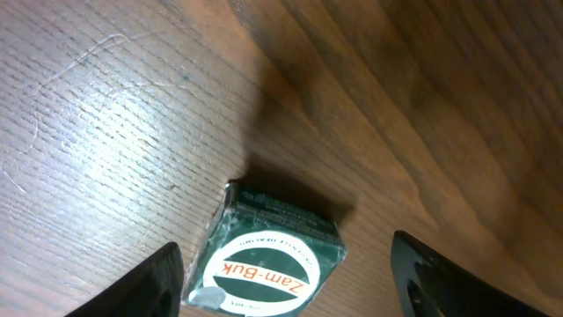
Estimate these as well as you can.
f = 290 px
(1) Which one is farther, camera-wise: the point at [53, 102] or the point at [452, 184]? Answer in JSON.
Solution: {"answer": "point at [452, 184]"}
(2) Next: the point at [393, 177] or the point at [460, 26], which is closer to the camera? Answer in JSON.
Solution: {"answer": "point at [460, 26]"}
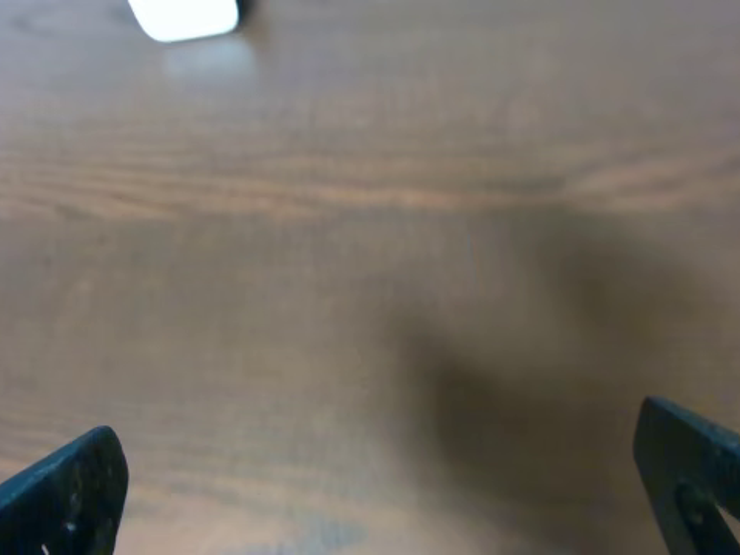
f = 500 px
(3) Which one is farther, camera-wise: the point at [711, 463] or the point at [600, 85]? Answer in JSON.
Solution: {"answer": "point at [600, 85]"}
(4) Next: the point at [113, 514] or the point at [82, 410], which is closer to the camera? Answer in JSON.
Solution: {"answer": "point at [113, 514]"}
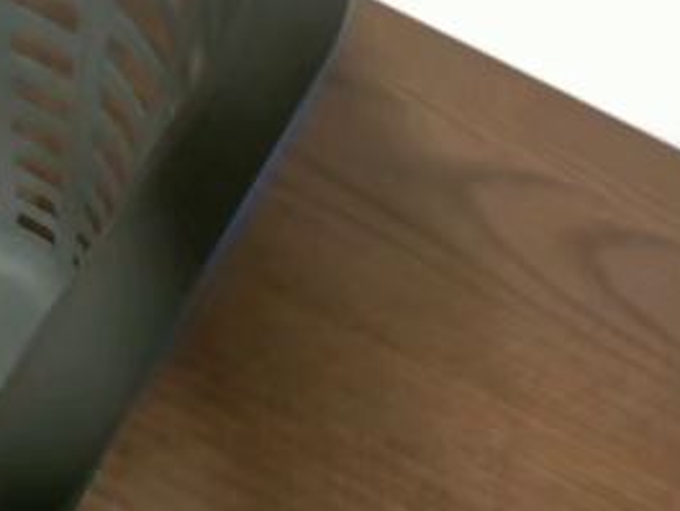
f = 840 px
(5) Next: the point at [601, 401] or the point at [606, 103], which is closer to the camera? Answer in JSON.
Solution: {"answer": "point at [601, 401]"}
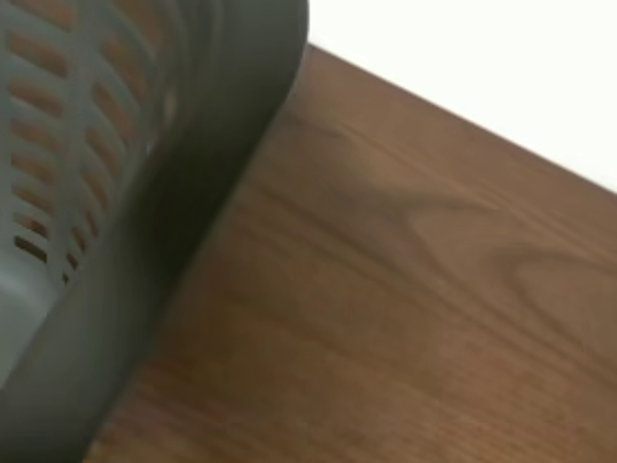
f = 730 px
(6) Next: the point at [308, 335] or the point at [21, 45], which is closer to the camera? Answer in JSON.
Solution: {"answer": "point at [21, 45]"}
